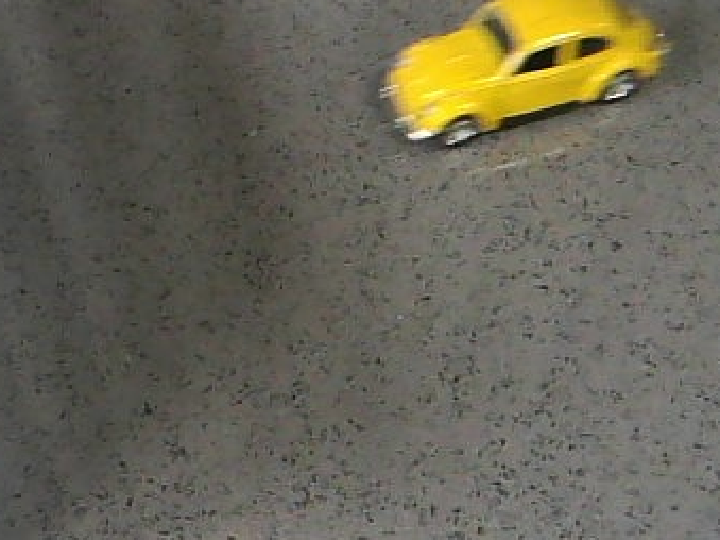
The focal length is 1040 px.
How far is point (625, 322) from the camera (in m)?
0.377
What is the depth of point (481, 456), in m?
0.350
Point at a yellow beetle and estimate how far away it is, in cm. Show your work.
Pixel: (551, 45)
Opposite edges: (385, 96), (651, 21)
Size in the image = √((651 − 385)² + (96 − 21)²) = 276 px
Physical size ≈ 10.9 cm
Distance from the camera = focal length × physical size ÷ size in the image = 1040 × 10.9 ÷ 276 = 41.1 cm
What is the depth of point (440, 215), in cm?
41.6
